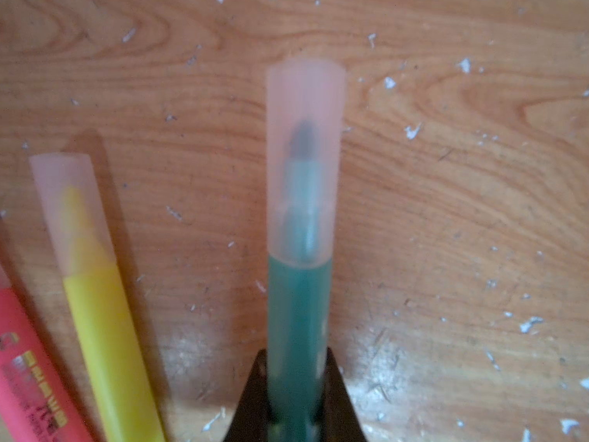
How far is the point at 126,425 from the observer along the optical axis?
89mm

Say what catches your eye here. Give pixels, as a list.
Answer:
- capped green pen [299, 308]

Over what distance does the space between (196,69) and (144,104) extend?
0.02m

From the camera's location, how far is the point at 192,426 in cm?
10.2

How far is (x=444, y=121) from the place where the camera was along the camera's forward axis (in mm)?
94

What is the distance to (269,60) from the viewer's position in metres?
0.09

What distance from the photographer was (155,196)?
92mm

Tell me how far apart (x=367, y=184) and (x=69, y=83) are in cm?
10.9

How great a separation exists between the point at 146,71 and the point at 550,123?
5.67 inches

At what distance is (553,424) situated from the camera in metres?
0.11

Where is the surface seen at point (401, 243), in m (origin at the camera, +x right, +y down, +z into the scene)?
(0.039, 0.008, 0.097)

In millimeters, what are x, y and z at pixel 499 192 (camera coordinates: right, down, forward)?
(75, -10, 97)

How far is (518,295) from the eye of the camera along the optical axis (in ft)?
0.33

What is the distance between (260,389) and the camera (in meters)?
0.07

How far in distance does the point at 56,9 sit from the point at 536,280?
0.634ft
